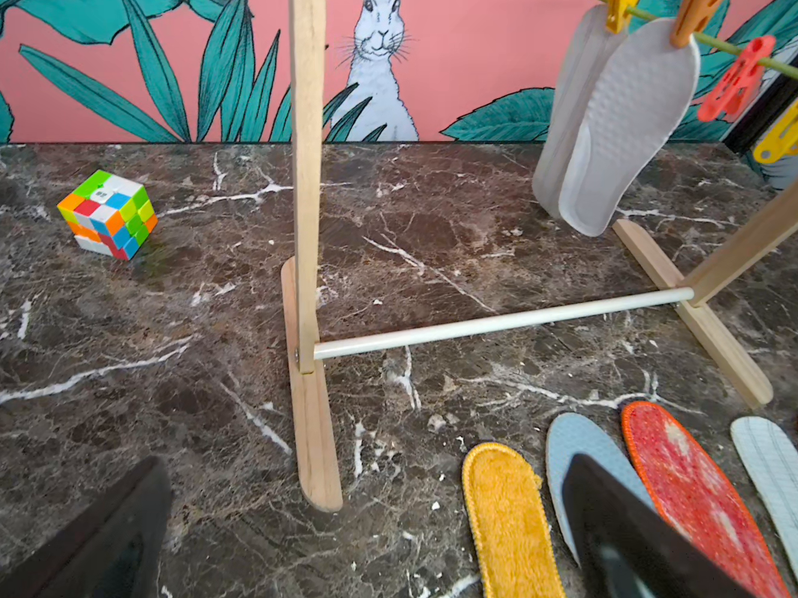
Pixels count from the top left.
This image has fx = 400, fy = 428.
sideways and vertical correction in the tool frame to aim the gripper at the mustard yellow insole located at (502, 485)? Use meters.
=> It's 0.108 m to the right and 0.206 m down in the gripper's frame.
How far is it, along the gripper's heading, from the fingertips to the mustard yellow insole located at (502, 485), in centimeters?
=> 13.8 cm.
